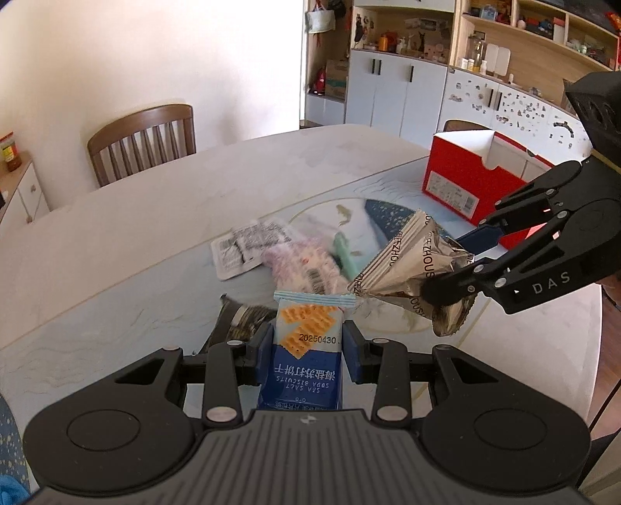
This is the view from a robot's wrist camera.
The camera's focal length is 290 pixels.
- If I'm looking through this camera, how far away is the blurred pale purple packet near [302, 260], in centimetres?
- I'd estimate 26.6 cm.
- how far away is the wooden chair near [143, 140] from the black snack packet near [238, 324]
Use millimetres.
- About 1055 mm, straight-line.
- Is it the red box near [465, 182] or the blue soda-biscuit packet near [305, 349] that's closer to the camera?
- Closer: the blue soda-biscuit packet
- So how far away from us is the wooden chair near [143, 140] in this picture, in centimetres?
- Close to 93.5 cm.
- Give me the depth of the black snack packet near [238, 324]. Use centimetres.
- About 21.8 cm from the camera.
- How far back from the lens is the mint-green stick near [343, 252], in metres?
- 0.333 m, roughly.
